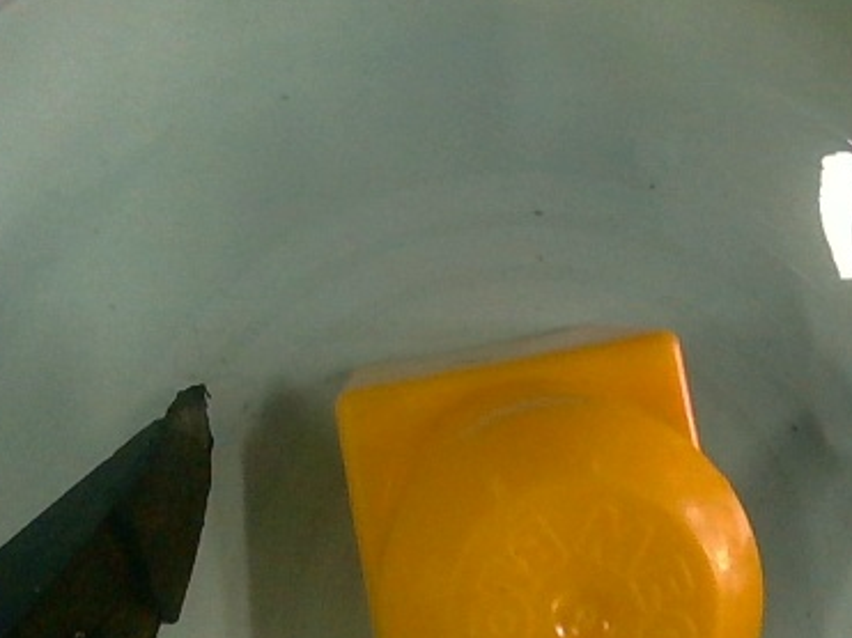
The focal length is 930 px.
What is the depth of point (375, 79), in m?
0.11
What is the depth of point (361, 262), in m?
0.11
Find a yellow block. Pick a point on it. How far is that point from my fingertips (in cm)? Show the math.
Where the fingertips would meet: at (587, 454), depth ≈ 10.0 cm
Yellow block: at (552, 558), depth ≈ 7.5 cm
Ahead = object depth - fingertip depth = 7.5 - 10.0 = -2.5 cm
Right of the fingertips ≈ -0.5 cm
Down from the fingertips ≈ 0.3 cm
Distance = sqrt(ahead^2 + right^2 + down^2) = sqrt((-2.5)^2 + (-0.5)^2 + 0.3^2) = 2.6 cm
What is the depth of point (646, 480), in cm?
7.7
